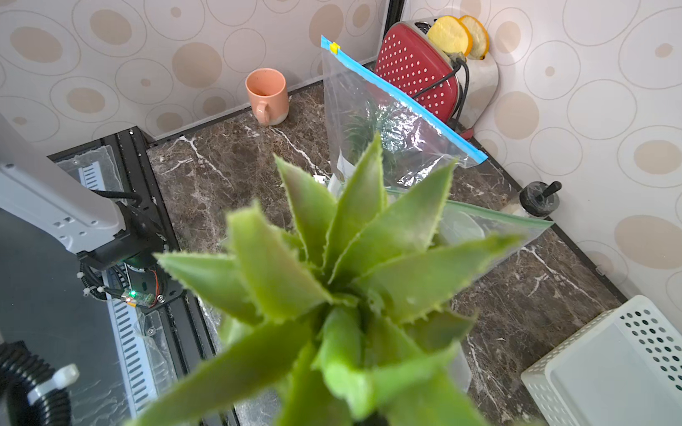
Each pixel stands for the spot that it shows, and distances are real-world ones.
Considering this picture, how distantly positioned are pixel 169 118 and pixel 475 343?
0.817 m

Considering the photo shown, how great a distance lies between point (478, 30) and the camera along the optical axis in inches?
22.62

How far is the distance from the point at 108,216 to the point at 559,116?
0.805m

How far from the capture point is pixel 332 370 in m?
0.062

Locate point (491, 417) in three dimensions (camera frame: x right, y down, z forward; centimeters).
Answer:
(24.5, 31.0, 46.5)

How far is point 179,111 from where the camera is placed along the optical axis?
0.691 m

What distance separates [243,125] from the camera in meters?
0.689

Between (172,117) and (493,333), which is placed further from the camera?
(172,117)

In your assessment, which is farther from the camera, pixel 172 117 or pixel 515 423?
pixel 172 117

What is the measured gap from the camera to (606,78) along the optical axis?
1.536 feet

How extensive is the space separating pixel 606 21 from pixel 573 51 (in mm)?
59

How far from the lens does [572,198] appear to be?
0.606m

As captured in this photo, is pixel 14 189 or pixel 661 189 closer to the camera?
pixel 14 189

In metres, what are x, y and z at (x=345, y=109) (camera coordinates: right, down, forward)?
(0.007, -0.144, 0.412)

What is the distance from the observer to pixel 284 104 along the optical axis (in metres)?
0.653

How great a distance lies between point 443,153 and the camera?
35.2cm

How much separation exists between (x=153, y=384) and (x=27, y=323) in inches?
9.43
